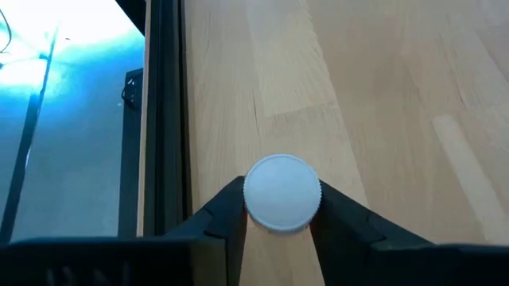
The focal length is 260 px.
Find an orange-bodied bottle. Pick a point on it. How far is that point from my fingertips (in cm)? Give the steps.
Where the fingertips would meet: at (280, 190), depth ≈ 11.0 cm
Orange-bodied bottle: at (281, 193), depth ≈ 8.5 cm
Ahead = object depth − fingertip depth = 8.5 − 11.0 = -2.5 cm
Right of the fingertips ≈ -0.2 cm
Down from the fingertips ≈ -0.3 cm
Straight-line distance = √(ahead² + right² + down²) = √((-2.5)² + (-0.2)² + (-0.3)²) = 2.5 cm
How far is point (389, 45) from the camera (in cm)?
16.8
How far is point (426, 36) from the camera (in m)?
0.165
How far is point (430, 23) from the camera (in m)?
0.168
